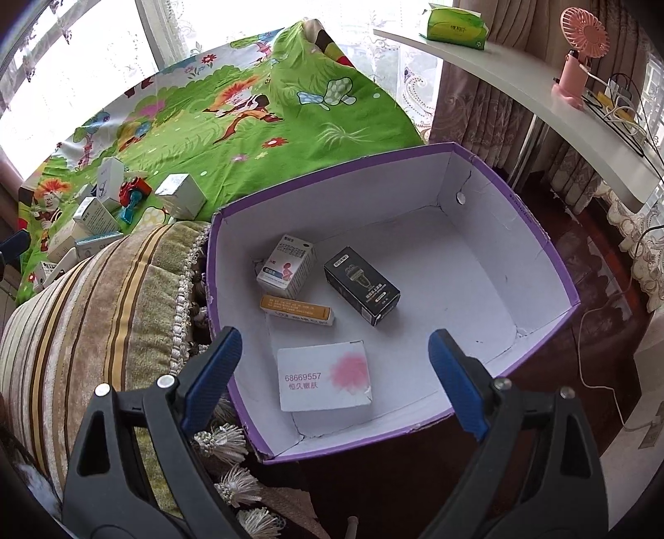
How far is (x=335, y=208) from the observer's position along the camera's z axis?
0.307 meters

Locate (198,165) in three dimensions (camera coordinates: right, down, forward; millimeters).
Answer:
(-200, -135, 316)

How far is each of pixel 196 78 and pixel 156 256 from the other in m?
0.609

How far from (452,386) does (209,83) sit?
0.723m

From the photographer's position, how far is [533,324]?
222 mm

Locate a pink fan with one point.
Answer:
[579,57]

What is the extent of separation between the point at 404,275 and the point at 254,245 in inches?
7.41

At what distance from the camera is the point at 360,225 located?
0.347m

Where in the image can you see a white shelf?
(539, 95)

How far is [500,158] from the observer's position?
3.090 ft

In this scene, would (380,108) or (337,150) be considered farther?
(380,108)

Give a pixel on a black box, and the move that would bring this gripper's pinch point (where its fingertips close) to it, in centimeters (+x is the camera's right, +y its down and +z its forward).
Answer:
(362, 285), offset (2.7, -0.7, 13.8)

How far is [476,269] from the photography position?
0.994ft

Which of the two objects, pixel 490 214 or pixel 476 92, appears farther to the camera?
pixel 476 92

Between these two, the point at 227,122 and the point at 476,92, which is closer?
the point at 227,122

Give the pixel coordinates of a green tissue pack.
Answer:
(454,25)

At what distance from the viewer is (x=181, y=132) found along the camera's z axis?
0.402m

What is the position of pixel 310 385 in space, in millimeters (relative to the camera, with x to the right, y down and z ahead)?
(-24, 121, 220)

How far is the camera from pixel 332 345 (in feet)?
0.787

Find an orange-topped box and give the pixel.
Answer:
(297, 310)

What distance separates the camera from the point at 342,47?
1.907ft

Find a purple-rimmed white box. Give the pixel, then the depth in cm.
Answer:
(535, 231), 20.1 cm

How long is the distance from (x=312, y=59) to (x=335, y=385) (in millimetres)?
480
